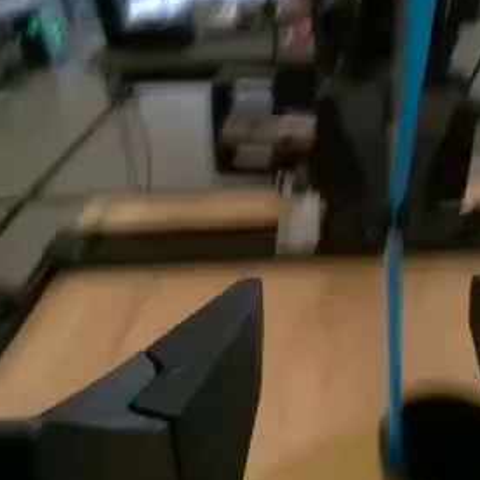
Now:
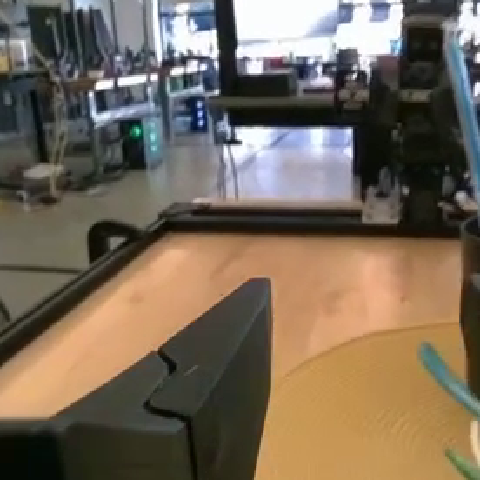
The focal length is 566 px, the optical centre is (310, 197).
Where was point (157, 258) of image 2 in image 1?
[45, 324]
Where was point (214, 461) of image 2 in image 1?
on the gripper
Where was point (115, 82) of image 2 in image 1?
out of view
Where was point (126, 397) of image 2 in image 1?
on the gripper
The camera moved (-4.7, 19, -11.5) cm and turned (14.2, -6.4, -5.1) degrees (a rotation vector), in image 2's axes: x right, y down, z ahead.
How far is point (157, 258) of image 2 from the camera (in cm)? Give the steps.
Match in image 1: (45, 324)
Lens distortion: small
With the camera's turn undone = (45, 324) rotated by (-14.2, 6.4, 5.1) degrees = (83, 450)
Disparity in y = 450 - 258 = 192 px
Pixels from centre = 450 - 197 = 253 px
Depth = (focal length × move down - pixels from centre × move ahead) / disparity = (566 × 19 - 253 × (-11.5)) / 192 = (10754 - (-2909.5)) / 192 = 13663.5 / 192 = 71.2 cm
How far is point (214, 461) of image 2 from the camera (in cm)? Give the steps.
Match in image 1: it moves with the camera, so can't triangulate
Depth ≈ 6.7 cm
